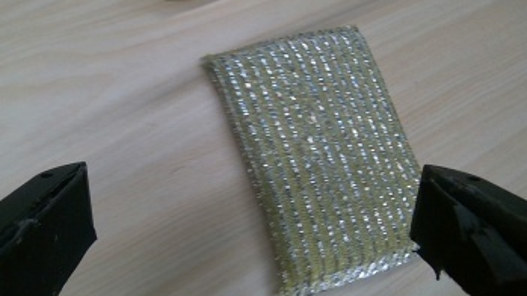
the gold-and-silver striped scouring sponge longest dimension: 14cm.
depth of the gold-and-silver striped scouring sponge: 17cm.
